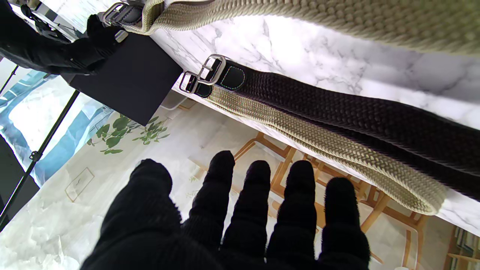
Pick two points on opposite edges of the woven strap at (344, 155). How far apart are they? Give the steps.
Physical size ≈ 37.6 cm
Opposite edges: (212, 88), (441, 204)
Size in the image = √((441 - 212)² + (204 - 88)²) = 257 px
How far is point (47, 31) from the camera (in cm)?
119.7
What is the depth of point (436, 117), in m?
0.150
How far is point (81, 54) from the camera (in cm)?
21.3
